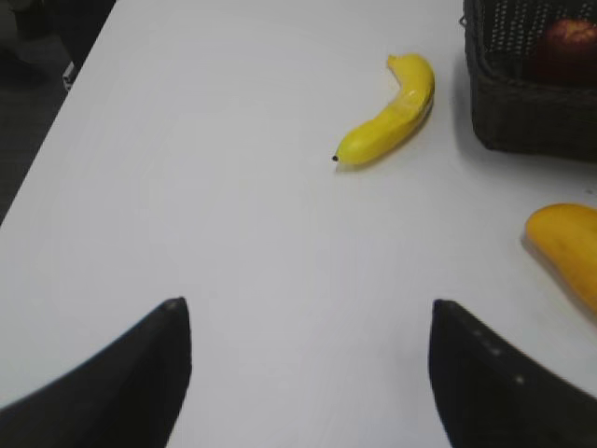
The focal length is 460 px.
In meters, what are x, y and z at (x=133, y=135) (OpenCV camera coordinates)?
(-0.168, -0.074, 0.470)

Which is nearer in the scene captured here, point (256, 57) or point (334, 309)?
point (334, 309)

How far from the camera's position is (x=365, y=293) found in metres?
0.37

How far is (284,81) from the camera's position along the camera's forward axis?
0.51 metres

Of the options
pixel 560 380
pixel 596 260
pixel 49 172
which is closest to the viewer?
pixel 560 380

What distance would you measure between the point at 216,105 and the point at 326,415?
12.79 inches

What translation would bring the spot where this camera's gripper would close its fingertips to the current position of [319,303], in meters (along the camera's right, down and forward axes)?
(0.015, 0.045, 0.248)

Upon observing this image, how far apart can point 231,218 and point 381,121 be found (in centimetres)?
16.7

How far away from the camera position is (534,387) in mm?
78

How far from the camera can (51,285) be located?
383 millimetres

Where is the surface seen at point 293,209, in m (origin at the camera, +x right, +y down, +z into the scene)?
(-0.005, 0.001, 0.418)

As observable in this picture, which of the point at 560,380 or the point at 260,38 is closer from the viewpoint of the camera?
the point at 560,380

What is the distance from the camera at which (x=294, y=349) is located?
349 millimetres

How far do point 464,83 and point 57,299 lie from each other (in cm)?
44.8

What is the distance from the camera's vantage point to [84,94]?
19.82 inches

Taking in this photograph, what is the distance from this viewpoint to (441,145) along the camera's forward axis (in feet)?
1.50

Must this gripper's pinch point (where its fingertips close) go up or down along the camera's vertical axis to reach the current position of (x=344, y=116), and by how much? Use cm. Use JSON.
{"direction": "up", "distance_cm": 12.8}

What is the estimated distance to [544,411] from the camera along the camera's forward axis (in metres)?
0.07

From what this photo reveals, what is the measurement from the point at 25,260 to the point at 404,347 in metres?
0.32

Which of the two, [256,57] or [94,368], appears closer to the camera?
[94,368]

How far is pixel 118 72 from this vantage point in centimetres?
52.2

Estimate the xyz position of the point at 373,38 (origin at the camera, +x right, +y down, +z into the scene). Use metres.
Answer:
(0.089, -0.202, 0.547)

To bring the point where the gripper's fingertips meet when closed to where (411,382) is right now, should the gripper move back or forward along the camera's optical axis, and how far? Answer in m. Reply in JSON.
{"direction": "forward", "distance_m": 0.214}

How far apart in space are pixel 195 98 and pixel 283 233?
196mm

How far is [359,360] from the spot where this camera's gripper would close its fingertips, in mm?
242

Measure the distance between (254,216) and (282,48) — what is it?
0.23 metres

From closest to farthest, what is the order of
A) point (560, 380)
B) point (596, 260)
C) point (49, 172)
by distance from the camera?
point (560, 380) < point (596, 260) < point (49, 172)
